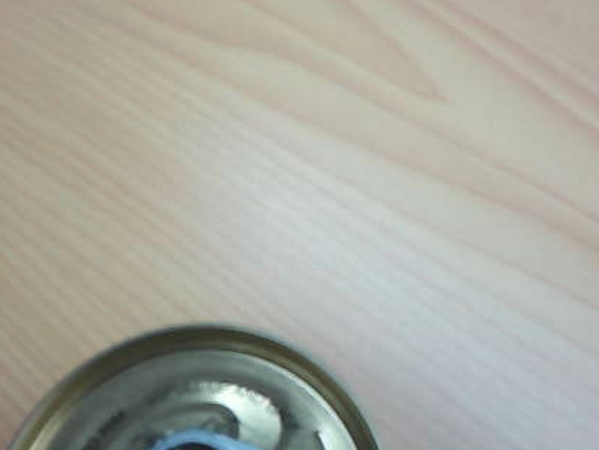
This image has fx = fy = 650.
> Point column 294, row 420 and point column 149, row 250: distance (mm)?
roughly 73 millimeters
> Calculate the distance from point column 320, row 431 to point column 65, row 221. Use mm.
roughly 93 millimeters
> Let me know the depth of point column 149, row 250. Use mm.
roughly 158 millimeters
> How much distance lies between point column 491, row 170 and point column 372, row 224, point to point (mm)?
roughly 38 millimeters
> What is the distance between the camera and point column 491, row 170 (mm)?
roughly 179 millimeters
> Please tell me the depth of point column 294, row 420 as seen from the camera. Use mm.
roughly 99 millimeters
